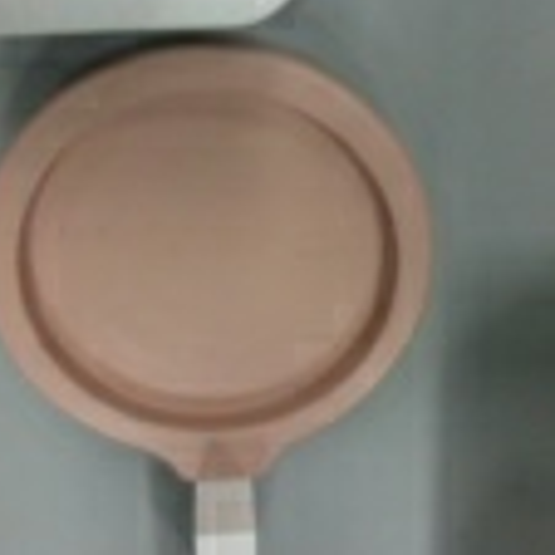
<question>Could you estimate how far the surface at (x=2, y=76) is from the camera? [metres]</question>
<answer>0.212 meters</answer>
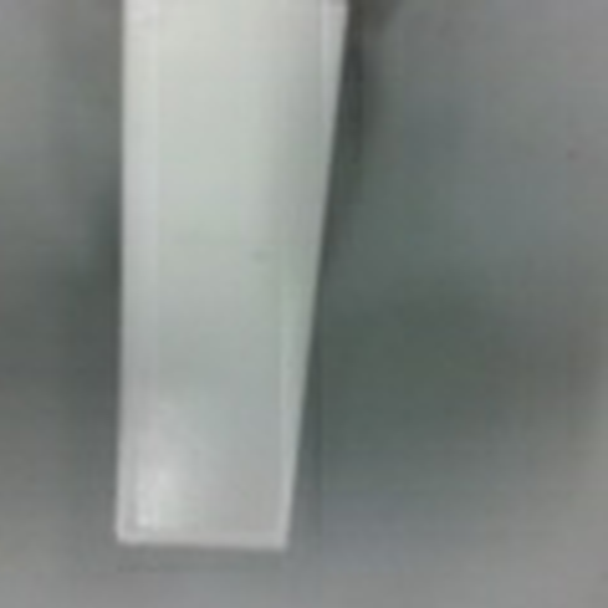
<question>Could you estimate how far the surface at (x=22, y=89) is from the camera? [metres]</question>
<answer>0.113 meters</answer>
